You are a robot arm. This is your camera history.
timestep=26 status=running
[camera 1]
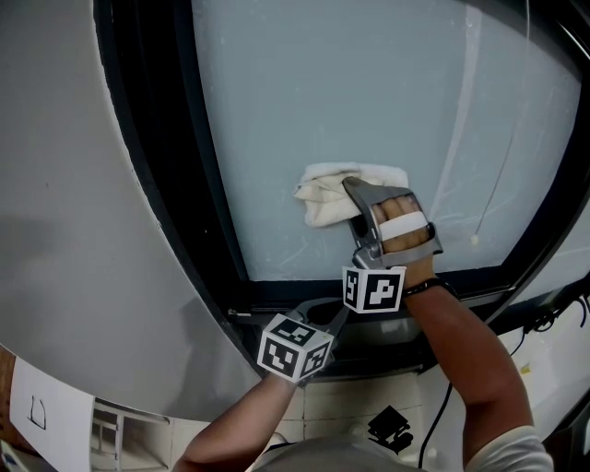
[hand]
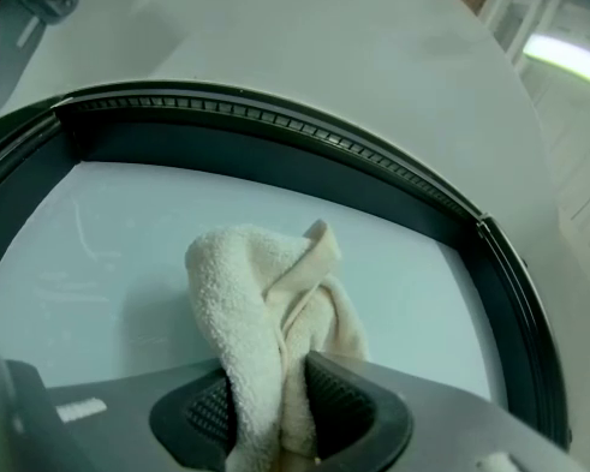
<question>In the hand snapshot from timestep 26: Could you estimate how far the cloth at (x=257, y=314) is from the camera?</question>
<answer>8.5 cm.</answer>
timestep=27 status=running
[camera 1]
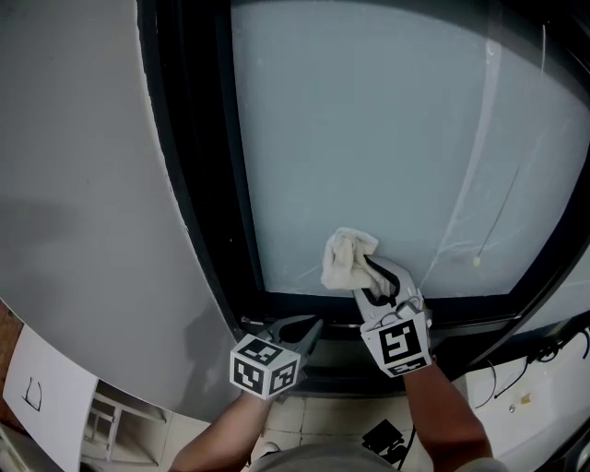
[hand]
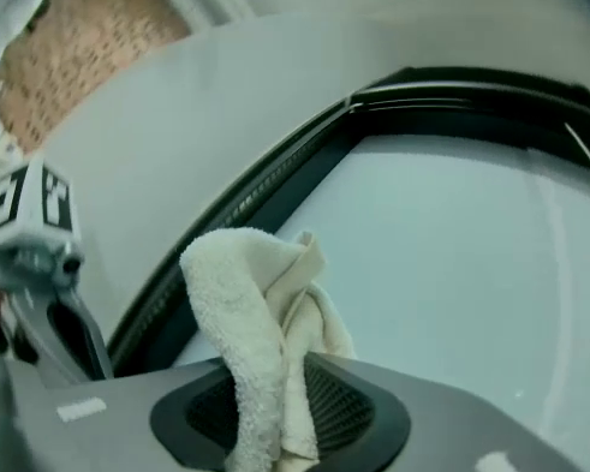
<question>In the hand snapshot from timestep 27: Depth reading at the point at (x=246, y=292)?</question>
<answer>8.8 cm.</answer>
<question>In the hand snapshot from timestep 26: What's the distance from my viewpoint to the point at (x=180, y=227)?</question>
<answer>15.0 cm.</answer>
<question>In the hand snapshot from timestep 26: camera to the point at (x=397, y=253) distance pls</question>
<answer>24.8 cm.</answer>
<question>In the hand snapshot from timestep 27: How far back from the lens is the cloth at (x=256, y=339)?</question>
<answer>7.6 cm.</answer>
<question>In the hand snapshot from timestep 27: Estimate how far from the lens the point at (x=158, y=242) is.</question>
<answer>27.4 cm.</answer>
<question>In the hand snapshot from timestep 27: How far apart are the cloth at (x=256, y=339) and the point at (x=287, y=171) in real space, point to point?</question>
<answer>30.1 cm.</answer>
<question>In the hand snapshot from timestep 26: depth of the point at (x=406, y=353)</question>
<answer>14.5 cm.</answer>
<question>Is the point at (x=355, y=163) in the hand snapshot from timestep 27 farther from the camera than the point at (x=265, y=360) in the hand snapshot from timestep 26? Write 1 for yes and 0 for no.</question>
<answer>1</answer>
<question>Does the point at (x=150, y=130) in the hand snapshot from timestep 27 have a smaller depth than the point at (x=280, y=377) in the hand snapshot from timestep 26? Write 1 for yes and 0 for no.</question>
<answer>0</answer>
